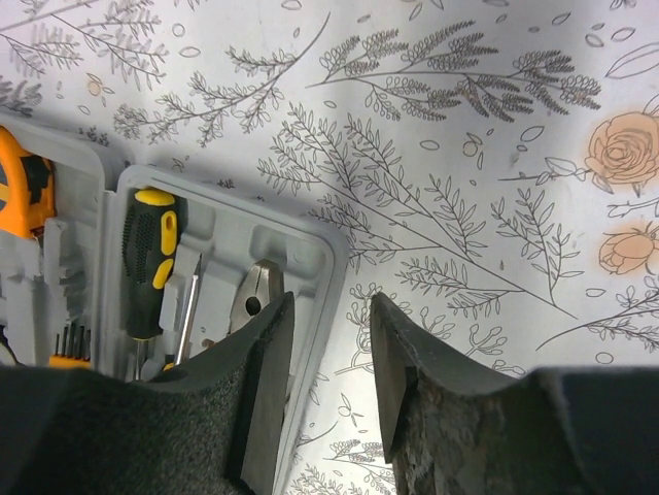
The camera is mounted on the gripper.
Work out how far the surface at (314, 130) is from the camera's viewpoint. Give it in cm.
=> ~18.4 cm
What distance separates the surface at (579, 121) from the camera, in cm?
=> ~15.1 cm
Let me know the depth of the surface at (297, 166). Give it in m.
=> ~0.191 m
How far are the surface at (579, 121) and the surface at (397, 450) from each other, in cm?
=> ~13.7 cm
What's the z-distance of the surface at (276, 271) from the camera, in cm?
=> ~19.8 cm
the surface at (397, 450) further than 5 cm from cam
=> Yes
